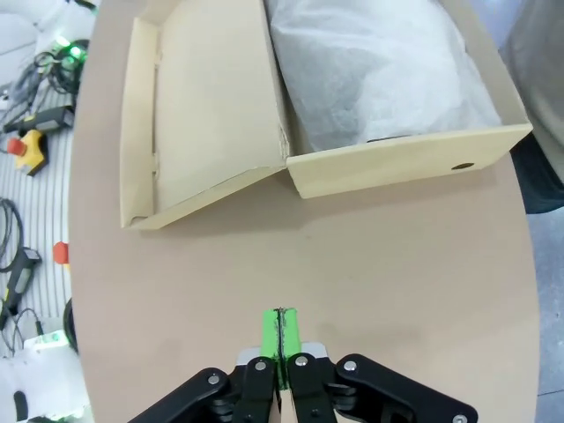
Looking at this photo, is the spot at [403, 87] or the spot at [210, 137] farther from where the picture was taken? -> the spot at [210, 137]
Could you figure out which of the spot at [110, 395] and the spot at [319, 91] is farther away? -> the spot at [110, 395]
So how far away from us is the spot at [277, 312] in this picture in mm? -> 134 millimeters
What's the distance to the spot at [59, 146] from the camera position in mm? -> 601 millimeters
